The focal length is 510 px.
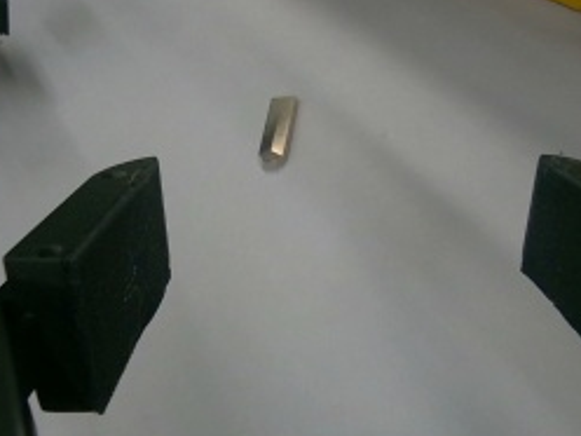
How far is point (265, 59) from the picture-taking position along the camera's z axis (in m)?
0.26

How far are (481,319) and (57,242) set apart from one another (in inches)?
5.58

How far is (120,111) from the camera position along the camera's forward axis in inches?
10.90

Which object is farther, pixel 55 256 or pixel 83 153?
pixel 83 153

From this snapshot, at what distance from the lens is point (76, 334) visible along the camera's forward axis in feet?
0.23

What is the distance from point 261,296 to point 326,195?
0.05m

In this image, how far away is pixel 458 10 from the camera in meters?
0.24

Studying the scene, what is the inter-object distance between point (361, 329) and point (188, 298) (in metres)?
0.07

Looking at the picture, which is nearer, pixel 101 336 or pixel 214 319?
pixel 101 336

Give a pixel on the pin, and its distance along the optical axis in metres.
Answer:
(277, 130), 0.234 metres

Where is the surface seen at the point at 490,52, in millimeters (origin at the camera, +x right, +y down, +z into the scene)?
(91, -75, 223)

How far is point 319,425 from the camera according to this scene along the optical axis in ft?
0.56

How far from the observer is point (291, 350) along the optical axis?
0.18 m

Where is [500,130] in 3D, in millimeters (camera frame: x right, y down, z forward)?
(86, -36, 203)

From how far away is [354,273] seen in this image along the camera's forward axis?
192 mm

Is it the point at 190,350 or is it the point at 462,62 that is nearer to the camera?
the point at 190,350

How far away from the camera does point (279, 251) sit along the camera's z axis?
0.677ft

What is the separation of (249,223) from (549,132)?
0.13 meters
